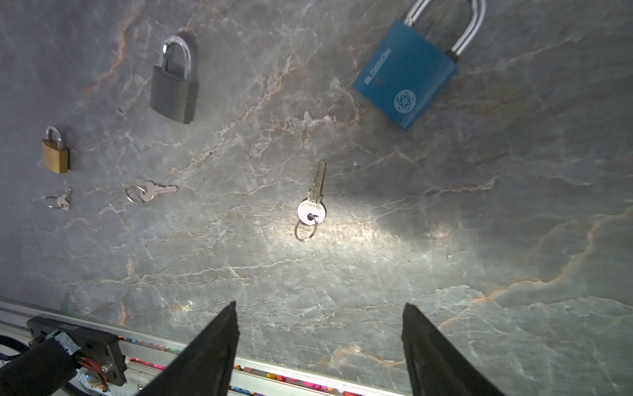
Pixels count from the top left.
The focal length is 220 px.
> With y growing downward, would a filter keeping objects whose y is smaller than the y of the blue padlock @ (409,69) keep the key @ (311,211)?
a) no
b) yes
a
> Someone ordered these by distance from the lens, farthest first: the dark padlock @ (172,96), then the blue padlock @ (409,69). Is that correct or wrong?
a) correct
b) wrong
a
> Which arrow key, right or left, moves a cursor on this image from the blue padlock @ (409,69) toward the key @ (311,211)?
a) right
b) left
b
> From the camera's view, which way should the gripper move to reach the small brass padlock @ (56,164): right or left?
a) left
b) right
a
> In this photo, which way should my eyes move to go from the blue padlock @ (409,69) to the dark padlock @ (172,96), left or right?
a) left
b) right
a
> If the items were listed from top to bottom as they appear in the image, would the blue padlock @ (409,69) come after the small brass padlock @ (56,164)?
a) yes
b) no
b
